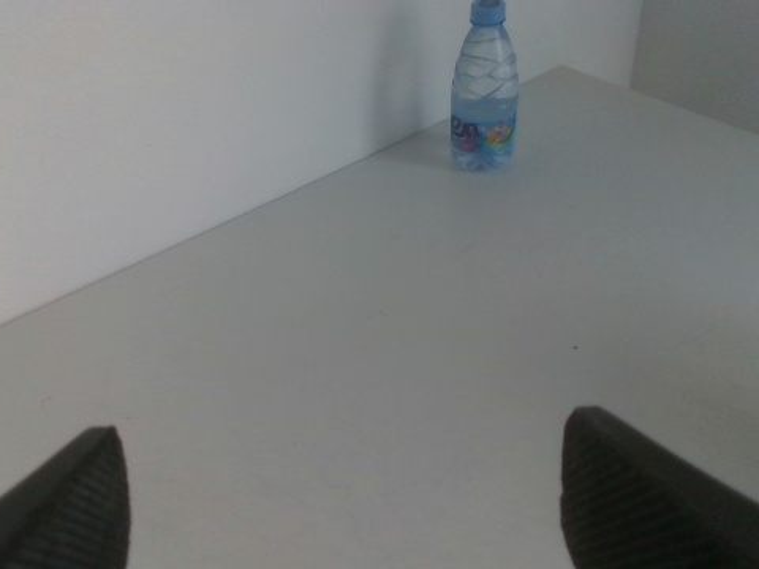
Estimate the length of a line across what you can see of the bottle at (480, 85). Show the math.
Physical size: about 6.3 cm
Edge pixels: (453, 85), (517, 85)
Size in the image = 517 - 453 = 64 px
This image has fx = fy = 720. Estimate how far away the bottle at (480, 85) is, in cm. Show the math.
Distance from the camera = focal length * physical size / size in the image = 720 * 6.3 / 64 = 70.9 cm
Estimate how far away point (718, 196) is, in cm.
67.1
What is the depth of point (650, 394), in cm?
50.5
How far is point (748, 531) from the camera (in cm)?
7.8
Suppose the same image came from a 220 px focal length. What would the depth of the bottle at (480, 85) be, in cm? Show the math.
Distance from the camera = focal length * physical size / size in the image = 220 * 6.3 / 64 = 21.7 cm
